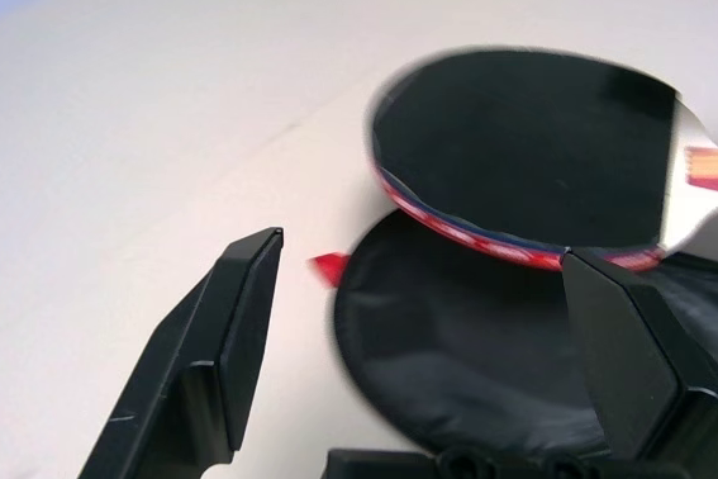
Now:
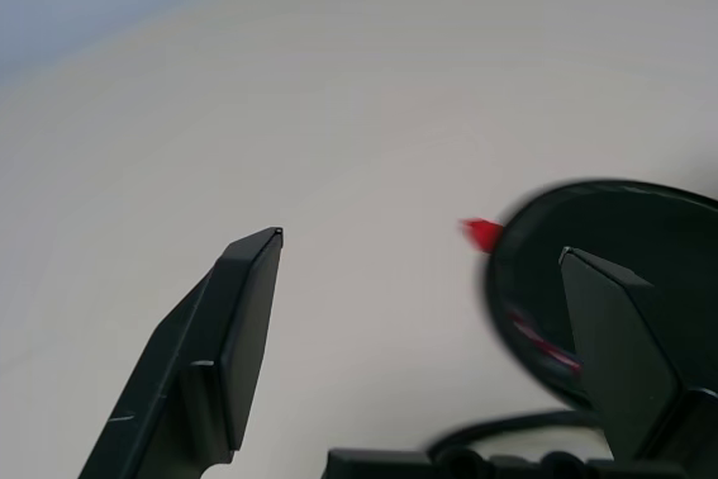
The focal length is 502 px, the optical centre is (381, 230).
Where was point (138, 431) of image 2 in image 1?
on the gripper
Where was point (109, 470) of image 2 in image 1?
on the gripper
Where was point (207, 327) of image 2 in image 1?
on the gripper
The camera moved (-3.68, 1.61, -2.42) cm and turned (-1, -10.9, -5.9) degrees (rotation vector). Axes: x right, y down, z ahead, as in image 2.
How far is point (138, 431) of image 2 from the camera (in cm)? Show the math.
Match in image 1: it moves with the camera, so can't triangulate
Depth by eye ≈ 6.7 cm
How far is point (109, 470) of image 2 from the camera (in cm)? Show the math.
Match in image 1: it moves with the camera, so can't triangulate
Depth by eye ≈ 6.1 cm
